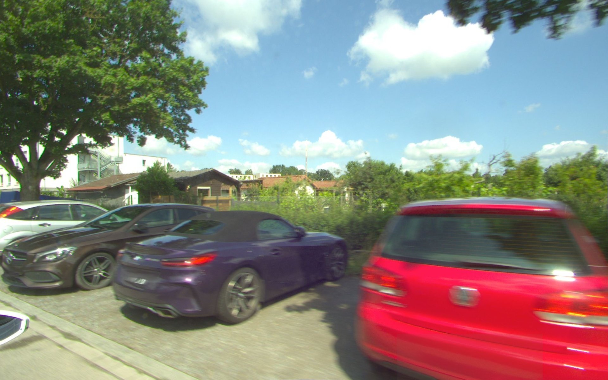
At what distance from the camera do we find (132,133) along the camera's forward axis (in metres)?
12.5

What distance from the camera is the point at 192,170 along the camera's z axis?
19.2 m

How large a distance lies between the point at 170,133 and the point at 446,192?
33.3ft

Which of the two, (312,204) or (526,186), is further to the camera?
(312,204)

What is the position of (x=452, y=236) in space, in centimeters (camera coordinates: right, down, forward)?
(152, 40, 319)

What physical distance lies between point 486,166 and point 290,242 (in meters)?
12.8

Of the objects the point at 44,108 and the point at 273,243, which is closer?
the point at 273,243

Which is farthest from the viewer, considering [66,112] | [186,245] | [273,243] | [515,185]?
[66,112]

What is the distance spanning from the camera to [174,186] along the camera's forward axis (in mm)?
16465

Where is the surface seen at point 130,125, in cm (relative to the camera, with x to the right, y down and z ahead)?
(-755, -293, 1351)

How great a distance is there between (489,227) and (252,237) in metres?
2.96

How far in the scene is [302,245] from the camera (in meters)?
4.90

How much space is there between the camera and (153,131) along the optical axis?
10.3 m

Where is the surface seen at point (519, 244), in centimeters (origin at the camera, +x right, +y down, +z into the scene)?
(192, 42, 278)

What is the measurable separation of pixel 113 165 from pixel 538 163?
60.1 meters

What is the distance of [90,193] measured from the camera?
21.0 metres

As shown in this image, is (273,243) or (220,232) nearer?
(220,232)

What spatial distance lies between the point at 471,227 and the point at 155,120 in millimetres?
9808

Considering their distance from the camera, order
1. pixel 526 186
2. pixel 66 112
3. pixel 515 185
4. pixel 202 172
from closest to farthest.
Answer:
pixel 526 186
pixel 515 185
pixel 66 112
pixel 202 172

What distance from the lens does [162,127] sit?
32.7ft

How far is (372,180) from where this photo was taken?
52.0 ft

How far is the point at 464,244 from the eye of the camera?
129 inches

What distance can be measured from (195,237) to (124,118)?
944cm
